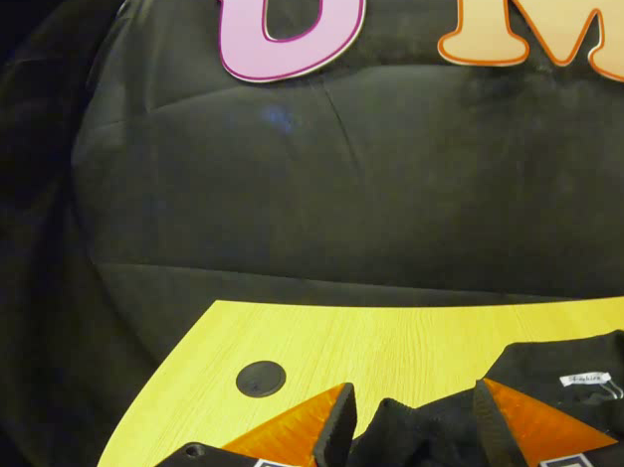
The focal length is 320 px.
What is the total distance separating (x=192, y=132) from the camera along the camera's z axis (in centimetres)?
49.1

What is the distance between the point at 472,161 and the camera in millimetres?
338

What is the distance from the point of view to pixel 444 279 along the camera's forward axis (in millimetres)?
399

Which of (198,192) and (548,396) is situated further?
(198,192)

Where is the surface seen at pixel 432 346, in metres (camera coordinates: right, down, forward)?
(0.113, 0.127, 0.273)

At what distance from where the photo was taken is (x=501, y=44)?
26.4cm

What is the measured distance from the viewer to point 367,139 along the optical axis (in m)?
0.383

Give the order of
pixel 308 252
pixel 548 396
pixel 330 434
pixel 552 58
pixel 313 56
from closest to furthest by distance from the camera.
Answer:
1. pixel 330 434
2. pixel 548 396
3. pixel 552 58
4. pixel 313 56
5. pixel 308 252

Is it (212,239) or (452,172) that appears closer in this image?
(452,172)

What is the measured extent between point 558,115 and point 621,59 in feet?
0.481

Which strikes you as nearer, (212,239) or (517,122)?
(517,122)

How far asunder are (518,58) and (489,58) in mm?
37

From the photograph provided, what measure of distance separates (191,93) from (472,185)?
487 millimetres

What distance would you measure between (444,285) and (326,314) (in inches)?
6.88

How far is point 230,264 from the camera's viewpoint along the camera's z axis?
1.709ft

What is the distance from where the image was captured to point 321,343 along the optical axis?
0.308 metres

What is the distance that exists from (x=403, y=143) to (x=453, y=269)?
0.203 m

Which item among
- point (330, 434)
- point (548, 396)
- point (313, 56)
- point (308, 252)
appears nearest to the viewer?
point (330, 434)

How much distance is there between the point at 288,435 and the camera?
0.302ft

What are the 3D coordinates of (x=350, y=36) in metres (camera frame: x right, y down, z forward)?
(0.025, -0.296, 0.341)

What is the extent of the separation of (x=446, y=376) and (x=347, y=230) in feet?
0.840

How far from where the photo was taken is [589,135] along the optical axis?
0.842 ft

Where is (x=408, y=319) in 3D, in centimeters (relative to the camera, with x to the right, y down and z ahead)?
(10.2, 10.8, 32.1)
